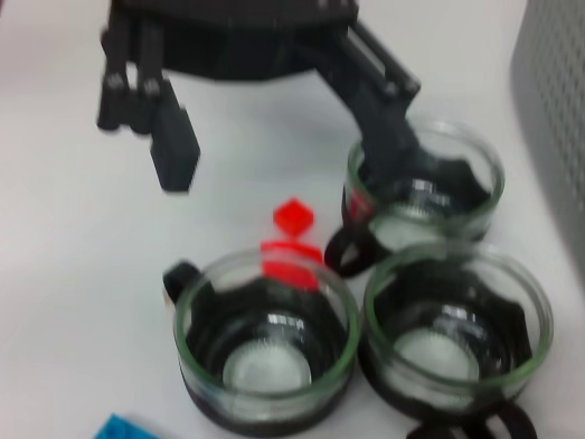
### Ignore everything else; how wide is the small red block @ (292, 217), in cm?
1.8 cm

